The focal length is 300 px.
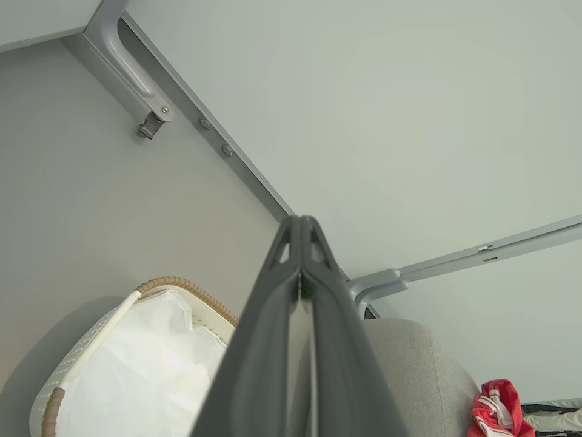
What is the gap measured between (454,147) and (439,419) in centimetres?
52.3

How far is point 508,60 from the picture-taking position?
1.627 feet

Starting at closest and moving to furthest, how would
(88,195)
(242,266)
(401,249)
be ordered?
1. (88,195)
2. (242,266)
3. (401,249)

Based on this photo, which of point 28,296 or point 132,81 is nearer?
point 28,296

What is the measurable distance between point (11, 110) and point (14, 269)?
0.814ft

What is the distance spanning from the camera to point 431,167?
66.3cm

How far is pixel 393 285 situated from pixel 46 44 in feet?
3.364

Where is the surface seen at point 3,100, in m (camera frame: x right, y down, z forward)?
(-0.442, -0.181, 0.427)

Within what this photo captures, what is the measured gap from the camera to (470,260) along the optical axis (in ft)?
2.685

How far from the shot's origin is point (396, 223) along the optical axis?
783mm

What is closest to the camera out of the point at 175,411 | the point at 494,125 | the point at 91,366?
the point at 91,366

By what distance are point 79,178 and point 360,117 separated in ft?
1.779

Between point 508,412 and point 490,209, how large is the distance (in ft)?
1.410

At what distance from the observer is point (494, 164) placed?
627 mm

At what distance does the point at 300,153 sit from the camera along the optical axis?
2.324ft

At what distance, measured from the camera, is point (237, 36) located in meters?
0.568

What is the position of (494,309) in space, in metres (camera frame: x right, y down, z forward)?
(0.636, 0.283, 0.914)

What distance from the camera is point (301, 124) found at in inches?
26.01

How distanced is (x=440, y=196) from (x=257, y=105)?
0.481 meters

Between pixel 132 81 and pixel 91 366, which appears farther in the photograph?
pixel 132 81

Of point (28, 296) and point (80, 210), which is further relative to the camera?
point (80, 210)

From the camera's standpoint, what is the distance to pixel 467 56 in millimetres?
507

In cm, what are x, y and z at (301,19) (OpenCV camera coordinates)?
(1.9, -36.8, 52.7)
